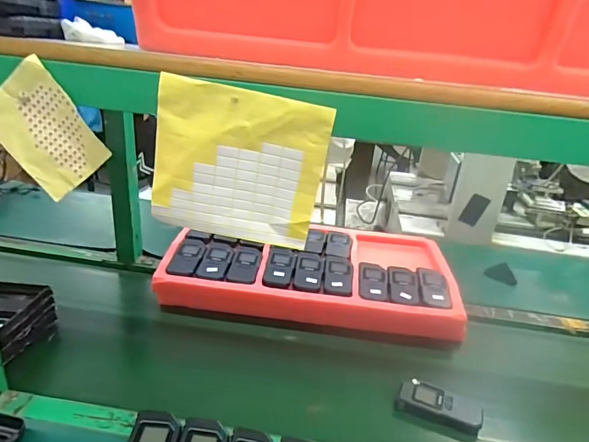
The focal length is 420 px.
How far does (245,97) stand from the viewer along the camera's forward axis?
392 mm

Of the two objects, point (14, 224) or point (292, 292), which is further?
point (14, 224)

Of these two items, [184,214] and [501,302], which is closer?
[184,214]

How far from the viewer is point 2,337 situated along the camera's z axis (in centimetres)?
59.7

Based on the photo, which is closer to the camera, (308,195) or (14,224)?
(308,195)

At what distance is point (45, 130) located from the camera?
1.392 ft

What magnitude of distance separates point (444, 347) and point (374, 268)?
19.2 centimetres

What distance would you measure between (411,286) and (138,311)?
55.2 centimetres

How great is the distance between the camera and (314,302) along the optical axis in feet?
2.516

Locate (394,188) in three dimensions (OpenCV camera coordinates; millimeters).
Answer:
(338, -109, 1412)

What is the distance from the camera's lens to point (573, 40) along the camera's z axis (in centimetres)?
45.0

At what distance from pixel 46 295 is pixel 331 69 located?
0.579 meters

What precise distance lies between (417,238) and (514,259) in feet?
0.912

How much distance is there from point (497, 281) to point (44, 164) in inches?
36.07

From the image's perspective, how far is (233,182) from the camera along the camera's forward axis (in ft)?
1.407

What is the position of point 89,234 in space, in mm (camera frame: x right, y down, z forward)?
(-623, 42, 1278)

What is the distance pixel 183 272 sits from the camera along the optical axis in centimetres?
78.3

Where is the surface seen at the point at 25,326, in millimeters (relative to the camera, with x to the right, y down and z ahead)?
(-410, 160, 640)

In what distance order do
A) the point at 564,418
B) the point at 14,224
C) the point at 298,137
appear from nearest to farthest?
1. the point at 298,137
2. the point at 564,418
3. the point at 14,224

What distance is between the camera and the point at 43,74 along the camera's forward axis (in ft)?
1.311

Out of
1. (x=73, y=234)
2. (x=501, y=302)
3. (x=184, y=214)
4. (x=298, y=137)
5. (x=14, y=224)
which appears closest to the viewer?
(x=298, y=137)

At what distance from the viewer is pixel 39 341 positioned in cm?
67.8

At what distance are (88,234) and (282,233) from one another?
102.8 centimetres
